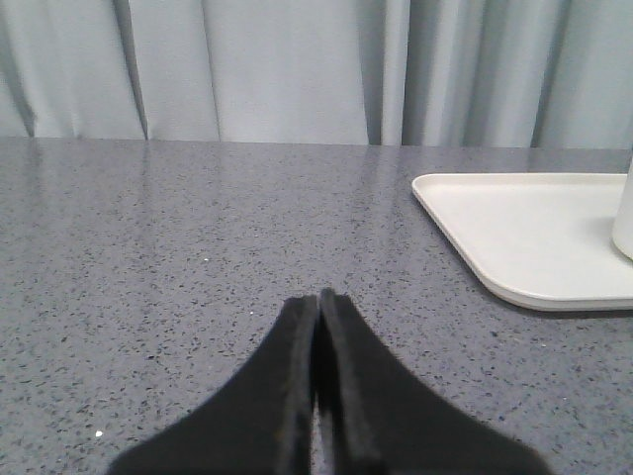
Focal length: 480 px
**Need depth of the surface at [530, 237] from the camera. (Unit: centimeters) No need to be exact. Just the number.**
37

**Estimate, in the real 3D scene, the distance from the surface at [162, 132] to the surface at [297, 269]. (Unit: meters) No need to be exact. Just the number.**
0.36

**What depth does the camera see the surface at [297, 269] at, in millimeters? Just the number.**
314

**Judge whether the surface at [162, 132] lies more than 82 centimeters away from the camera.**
No

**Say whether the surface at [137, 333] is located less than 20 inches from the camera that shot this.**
Yes

